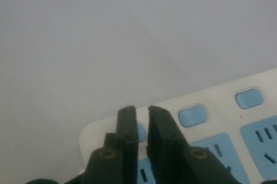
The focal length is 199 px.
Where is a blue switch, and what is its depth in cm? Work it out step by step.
Pixel: (192, 115)
Edge pixels: (180, 120), (205, 112)
Span in the image = √((205 − 180)² + (120 − 112)²) = 26 px
Actual span ≈ 1.8 cm
Depth = focal length × actual span ÷ span in the image = 199 × 1.8 ÷ 26 = 13.8 cm
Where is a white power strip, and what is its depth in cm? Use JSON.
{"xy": [223, 127], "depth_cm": 12.8}
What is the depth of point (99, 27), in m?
0.18
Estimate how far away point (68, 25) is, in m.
0.18
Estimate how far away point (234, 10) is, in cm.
19.5
